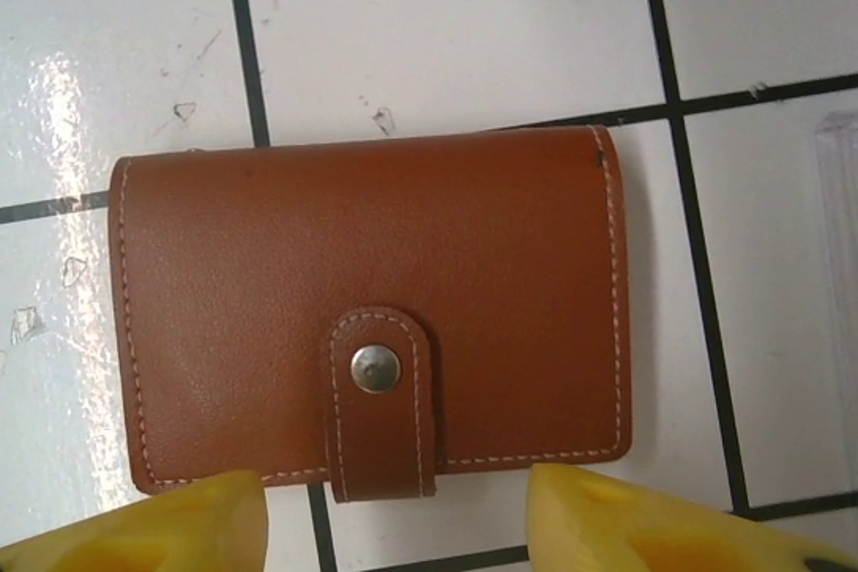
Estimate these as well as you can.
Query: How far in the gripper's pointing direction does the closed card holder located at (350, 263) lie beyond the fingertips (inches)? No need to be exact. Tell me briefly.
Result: About 2 inches, forward only.
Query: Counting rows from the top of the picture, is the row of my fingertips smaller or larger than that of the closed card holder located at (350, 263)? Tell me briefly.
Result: The row number is larger for the fingertips.
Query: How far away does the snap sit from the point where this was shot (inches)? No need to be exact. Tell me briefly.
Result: Somewhere near 5 inches.
